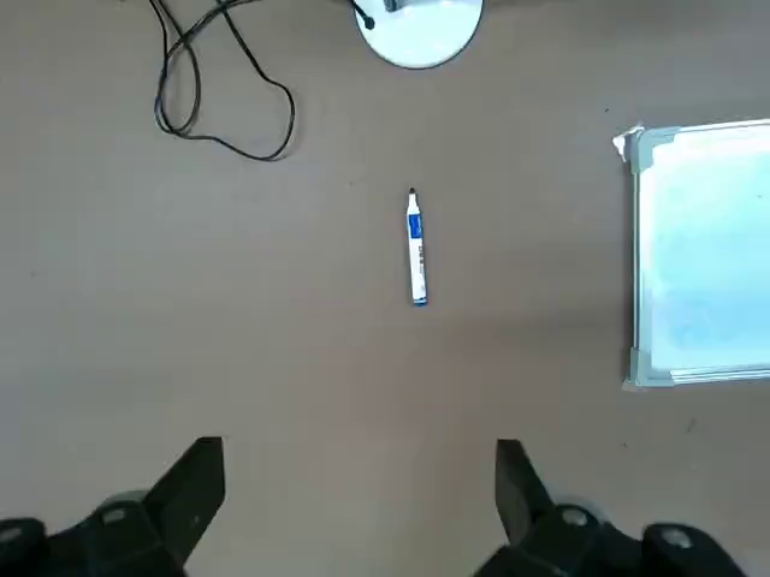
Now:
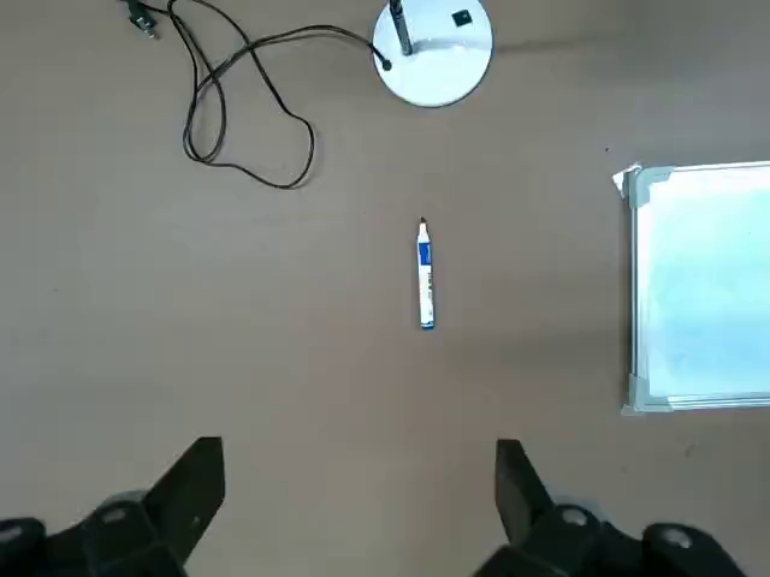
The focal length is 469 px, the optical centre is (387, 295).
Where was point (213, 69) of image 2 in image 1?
[184, 32]
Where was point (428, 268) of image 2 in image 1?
[419, 241]
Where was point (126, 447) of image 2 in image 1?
[113, 435]
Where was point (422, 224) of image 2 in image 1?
[412, 194]
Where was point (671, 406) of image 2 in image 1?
[674, 380]
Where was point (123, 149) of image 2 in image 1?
[92, 122]
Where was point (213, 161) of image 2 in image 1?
[189, 133]
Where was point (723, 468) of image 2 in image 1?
[727, 441]
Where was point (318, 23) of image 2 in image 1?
out of view
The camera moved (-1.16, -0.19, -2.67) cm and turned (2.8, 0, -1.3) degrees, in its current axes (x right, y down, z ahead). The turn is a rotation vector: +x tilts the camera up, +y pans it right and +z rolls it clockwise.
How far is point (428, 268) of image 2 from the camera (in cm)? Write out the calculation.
Match in image 1: (419, 241)
Lens distortion: small
Without the rotation = (419, 241) rotated by (-2.8, 0, 1.3) degrees = (420, 265)
Parallax in x = 420 - 428 = -8 px, too small to triangulate
Depth ≈ 57.1 cm
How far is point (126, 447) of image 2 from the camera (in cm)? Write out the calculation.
Match in image 1: (113, 435)
Lens distortion: small
Without the rotation = (113, 435) rotated by (-2.8, 0, 1.3) degrees = (105, 454)
Parallax in x = 105 - 126 = -21 px
Pixels from centre = 105 - 387 = -282 px
Depth = (focal length × move right - pixels from centre × move ahead) / parallax = (469 × (-1.16) - (-282) × (-2.67)) / (-21) = (-544.04 - 752.94) / (-21) = -1296.98 / (-21) = 61.8 cm
